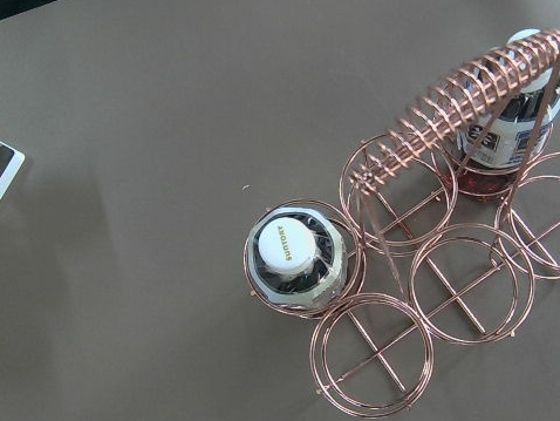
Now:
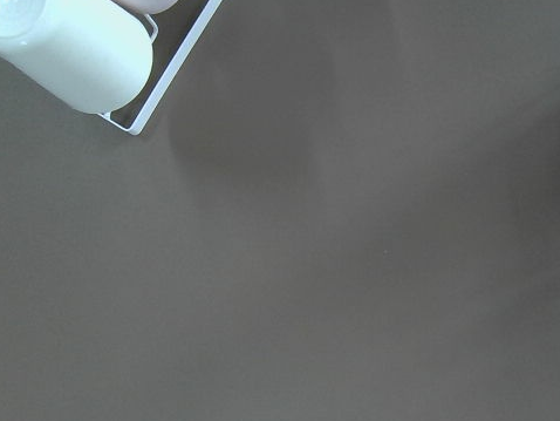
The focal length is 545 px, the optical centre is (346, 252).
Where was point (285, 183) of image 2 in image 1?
[30, 383]
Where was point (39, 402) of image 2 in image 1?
out of view
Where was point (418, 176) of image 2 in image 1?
[136, 367]
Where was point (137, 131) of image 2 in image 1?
out of view
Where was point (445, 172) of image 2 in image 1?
[157, 362]
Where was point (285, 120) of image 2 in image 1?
[29, 329]
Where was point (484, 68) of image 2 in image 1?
[183, 273]
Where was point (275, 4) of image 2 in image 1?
[21, 234]
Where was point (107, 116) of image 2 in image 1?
out of view
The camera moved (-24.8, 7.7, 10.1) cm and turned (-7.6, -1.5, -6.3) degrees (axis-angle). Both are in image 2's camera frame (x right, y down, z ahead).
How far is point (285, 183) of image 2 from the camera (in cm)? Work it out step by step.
Same point in image 1: (30, 383)
Lens distortion: small
Corrected for the turn = (30, 383) rotated by (7.6, 1.5, 6.3) degrees = (46, 274)
Disparity in x = 46 - 285 = -239 px
Pixels from centre = 46 - 346 = -300 px
Depth = (focal length * move right - pixels from centre * move ahead) / disparity = (545 * (-24.8) - (-300) * 10.1) / (-239) = (-13516 - (-3030)) / (-239) = -10486 / (-239) = 43.9 cm
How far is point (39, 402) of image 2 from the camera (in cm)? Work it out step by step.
Same point in image 1: out of view, so can't triangulate
Depth by eye ≈ 45.1 cm
